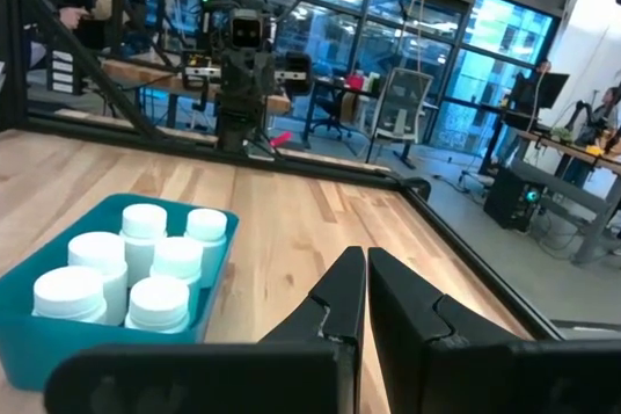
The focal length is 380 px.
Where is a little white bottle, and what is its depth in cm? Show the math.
Pixel: (206, 220)
Endpoints: (205, 209), (205, 287)
Size in the image = 287 - 209 = 78 px
True size ≈ 7.5 cm
Depth = focal length * true size / size in the image = 380 * 7.5 / 78 = 36.5 cm
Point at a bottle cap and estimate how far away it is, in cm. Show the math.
Pixel: (145, 216)
Endpoints: (144, 204), (144, 238)
Size in the image = 238 - 204 = 34 px
True size ≈ 3.0 cm
Depth = focal length * true size / size in the image = 380 * 3.0 / 34 = 33.5 cm
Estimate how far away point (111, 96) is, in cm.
64.1
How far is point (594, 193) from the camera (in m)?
3.21
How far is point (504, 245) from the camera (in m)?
3.08
